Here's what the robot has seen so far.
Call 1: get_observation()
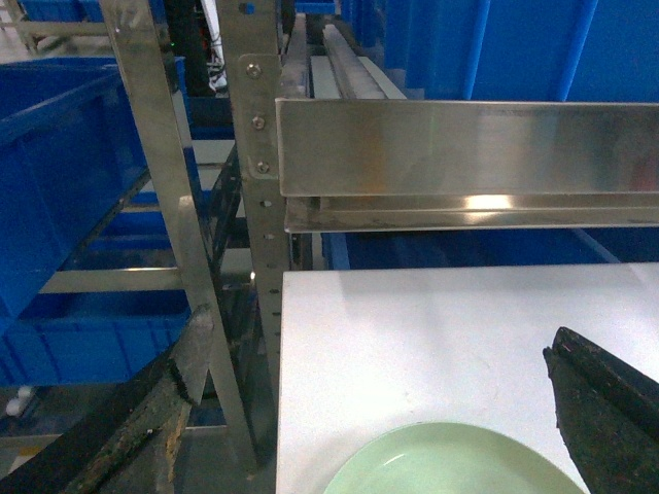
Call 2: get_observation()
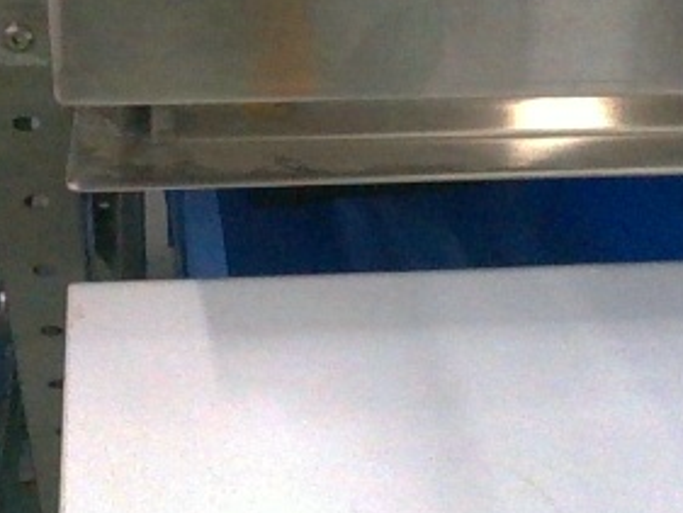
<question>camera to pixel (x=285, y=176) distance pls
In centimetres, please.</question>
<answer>Approximately 34.7cm.</answer>
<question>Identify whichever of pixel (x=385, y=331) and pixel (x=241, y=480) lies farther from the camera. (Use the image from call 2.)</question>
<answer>Pixel (x=385, y=331).</answer>
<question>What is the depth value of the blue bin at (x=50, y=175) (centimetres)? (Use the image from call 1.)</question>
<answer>Approximately 45.4cm.</answer>
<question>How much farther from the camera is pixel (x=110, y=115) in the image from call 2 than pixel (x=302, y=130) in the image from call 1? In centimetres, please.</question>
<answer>5.5cm.</answer>
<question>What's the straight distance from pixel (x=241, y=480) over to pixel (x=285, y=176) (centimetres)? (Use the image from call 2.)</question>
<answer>Approximately 10.8cm.</answer>
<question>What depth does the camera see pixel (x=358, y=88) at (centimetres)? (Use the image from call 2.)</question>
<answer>Approximately 32.4cm.</answer>
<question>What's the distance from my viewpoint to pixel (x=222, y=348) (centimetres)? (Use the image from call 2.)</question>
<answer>Approximately 38.7cm.</answer>
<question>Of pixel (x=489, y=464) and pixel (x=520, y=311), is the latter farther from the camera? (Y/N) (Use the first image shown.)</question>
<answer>Y.</answer>
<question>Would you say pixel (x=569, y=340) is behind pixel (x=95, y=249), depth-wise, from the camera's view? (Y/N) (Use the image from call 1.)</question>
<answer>N.</answer>
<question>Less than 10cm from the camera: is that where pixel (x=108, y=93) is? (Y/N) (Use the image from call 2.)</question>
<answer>N.</answer>
